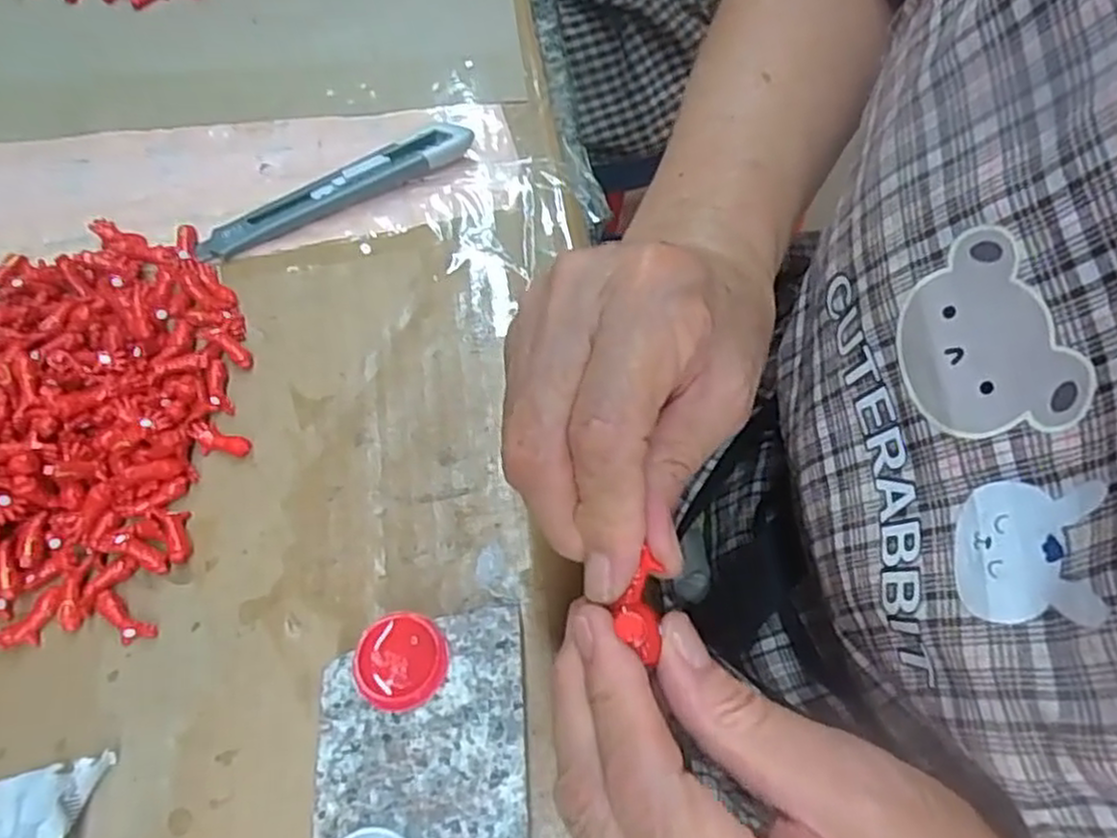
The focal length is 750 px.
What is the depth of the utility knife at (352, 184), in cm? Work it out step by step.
Edge pixels: (196, 253), (472, 132)
Actual size parallel to the image plane ≈ 13.0 cm
Size in pixels = √((472 - 196)² + (253 - 132)²) = 301 px
Depth = focal length · actual size / size in pixels = 750 · 13.0 / 301 = 32.4 cm
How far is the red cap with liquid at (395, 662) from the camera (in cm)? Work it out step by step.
Edge pixels: (401, 612), (401, 712)
Actual size parallel to the image plane ≈ 3.0 cm
Size in pixels = 712 - 612 = 100 px
Depth = focal length · actual size / size in pixels = 750 · 3.0 / 100 = 22.5 cm
